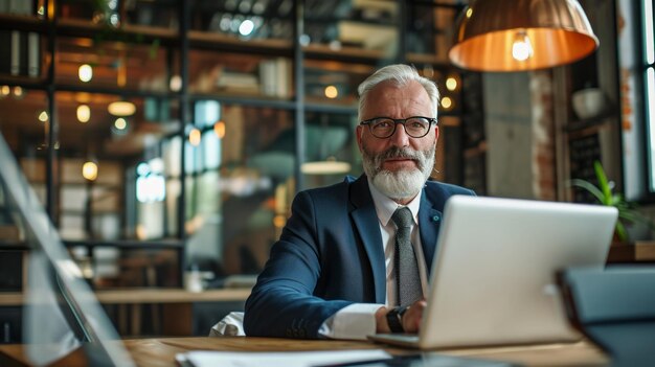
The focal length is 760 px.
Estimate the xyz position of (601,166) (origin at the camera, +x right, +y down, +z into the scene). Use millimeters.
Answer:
(1839, -113, 5113)

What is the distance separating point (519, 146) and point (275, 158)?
195 cm

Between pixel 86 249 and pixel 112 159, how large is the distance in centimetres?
76

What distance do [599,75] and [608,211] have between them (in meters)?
4.19

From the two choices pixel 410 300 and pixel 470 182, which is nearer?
pixel 410 300

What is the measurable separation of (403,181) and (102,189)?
13.5ft

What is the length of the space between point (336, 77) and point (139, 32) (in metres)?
1.63

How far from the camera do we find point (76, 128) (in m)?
5.69

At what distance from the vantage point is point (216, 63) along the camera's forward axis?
6.03 meters

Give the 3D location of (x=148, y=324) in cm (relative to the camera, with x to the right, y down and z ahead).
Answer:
(-120, 95, 509)

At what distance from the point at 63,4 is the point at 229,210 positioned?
2.05 metres

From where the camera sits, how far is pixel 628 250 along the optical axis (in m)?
3.69

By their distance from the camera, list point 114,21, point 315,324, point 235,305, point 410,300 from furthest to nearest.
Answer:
point 114,21
point 235,305
point 410,300
point 315,324

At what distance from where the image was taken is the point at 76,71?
18.2ft

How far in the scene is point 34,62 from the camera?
5402 millimetres

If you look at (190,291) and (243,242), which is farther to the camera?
(243,242)

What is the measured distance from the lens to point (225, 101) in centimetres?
587

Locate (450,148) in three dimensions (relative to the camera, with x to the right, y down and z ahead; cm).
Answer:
(106, -30, 657)

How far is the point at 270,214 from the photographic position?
20.9 ft

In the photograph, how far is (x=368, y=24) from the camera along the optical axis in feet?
21.3

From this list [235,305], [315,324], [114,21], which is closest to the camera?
[315,324]

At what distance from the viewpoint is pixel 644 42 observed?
493cm

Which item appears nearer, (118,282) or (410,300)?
(410,300)
